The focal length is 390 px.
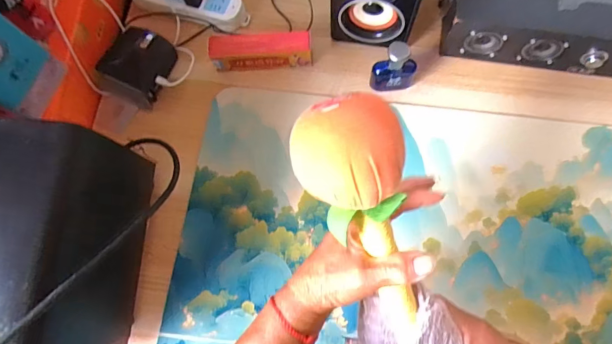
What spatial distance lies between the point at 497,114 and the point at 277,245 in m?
0.361

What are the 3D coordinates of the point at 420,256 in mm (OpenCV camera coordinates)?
(82, 60, 278)

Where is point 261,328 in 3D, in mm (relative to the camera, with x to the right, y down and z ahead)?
(-34, 123, 313)

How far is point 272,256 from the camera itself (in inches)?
20.11

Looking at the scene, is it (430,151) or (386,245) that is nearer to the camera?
(386,245)

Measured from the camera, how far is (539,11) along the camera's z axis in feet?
1.641

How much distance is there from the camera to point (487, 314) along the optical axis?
473mm

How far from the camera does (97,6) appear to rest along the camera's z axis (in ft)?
1.888

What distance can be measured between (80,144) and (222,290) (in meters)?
0.240

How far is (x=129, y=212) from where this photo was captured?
0.450m

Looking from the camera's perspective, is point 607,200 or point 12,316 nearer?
point 12,316

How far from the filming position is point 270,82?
0.575 m

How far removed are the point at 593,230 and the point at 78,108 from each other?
69.3 centimetres

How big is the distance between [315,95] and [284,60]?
0.066 metres

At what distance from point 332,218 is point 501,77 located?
0.414m

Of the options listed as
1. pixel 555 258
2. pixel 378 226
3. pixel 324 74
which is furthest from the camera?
pixel 324 74

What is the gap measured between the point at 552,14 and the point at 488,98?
0.131 m

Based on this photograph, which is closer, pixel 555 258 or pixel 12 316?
pixel 12 316

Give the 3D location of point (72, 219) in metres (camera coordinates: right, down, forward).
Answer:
(-0.209, 0.043, 0.369)

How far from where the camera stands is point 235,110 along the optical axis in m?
0.563

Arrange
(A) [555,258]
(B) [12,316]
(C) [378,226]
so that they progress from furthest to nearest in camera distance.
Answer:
(A) [555,258], (B) [12,316], (C) [378,226]

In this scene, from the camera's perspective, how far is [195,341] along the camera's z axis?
1.605ft

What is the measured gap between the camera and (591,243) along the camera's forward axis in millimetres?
486
